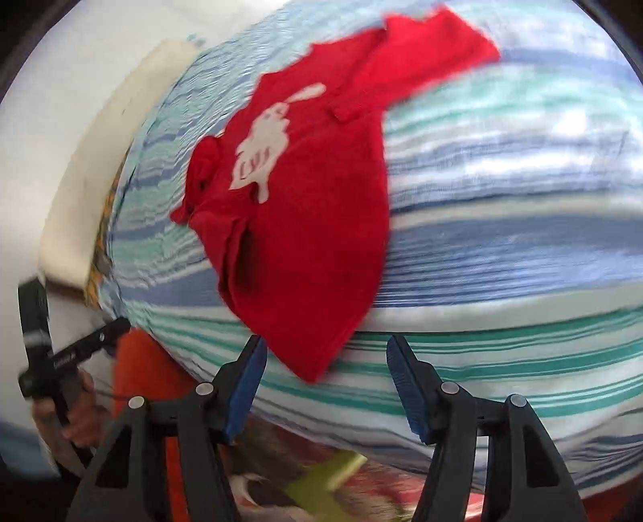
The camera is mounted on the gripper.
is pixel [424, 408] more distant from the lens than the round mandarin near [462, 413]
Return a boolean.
I don't see a round mandarin.
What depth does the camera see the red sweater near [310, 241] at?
0.200 m
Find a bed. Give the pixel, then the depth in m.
[523, 281], 0.096 m
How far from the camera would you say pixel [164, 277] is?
0.433 m
